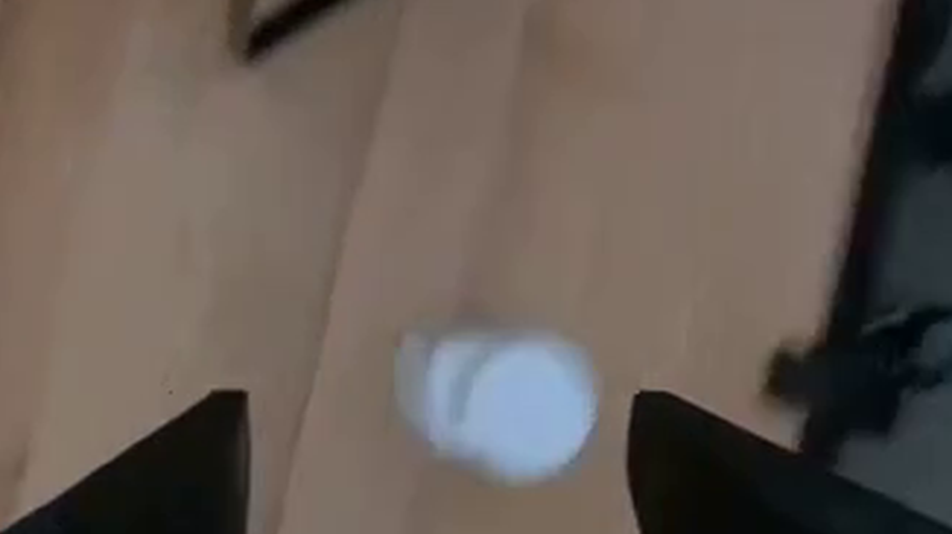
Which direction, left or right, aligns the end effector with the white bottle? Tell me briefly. It's right for the white bottle.
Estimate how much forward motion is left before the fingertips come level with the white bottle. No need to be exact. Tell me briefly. Something like 15cm.
